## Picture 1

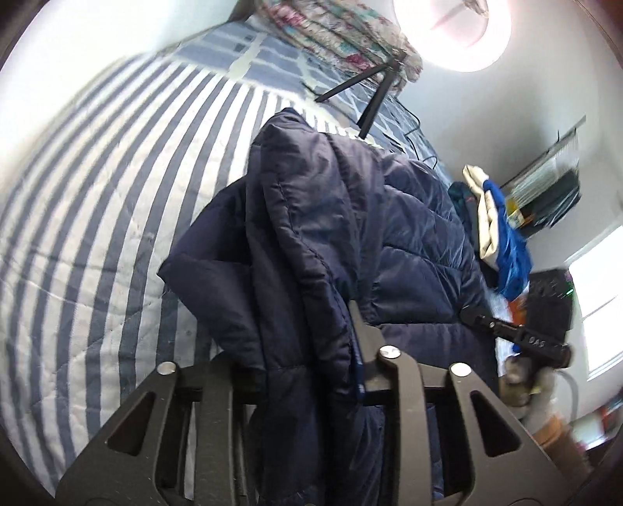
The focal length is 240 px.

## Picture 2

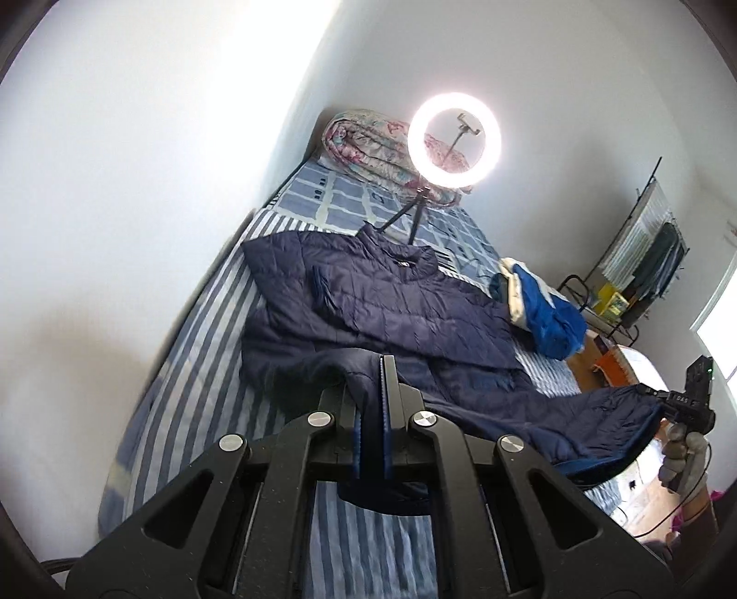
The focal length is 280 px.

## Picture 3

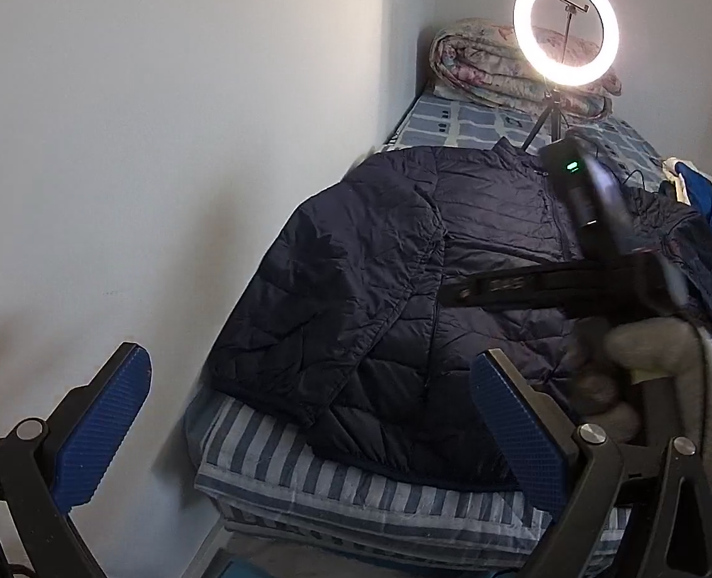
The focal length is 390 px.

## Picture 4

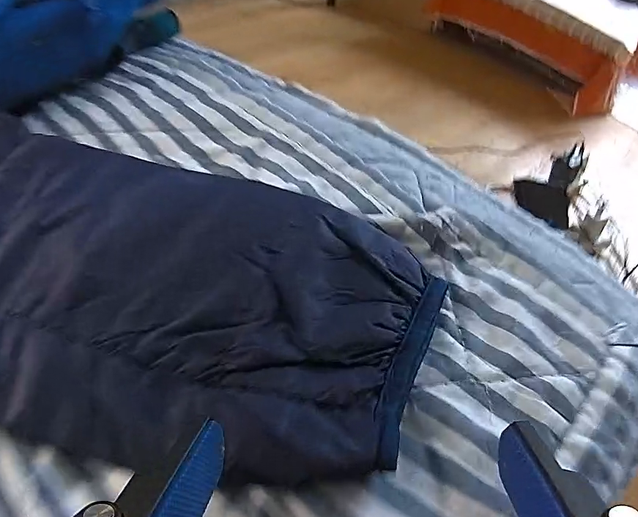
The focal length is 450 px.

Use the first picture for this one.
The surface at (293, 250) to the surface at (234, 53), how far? 55.3 cm
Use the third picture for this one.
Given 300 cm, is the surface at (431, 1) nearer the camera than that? yes
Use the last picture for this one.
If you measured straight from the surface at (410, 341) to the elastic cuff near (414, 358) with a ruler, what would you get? 0.9 cm
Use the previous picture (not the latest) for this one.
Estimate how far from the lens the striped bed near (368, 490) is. 28.0 cm
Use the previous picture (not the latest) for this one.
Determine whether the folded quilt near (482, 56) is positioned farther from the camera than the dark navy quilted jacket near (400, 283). yes
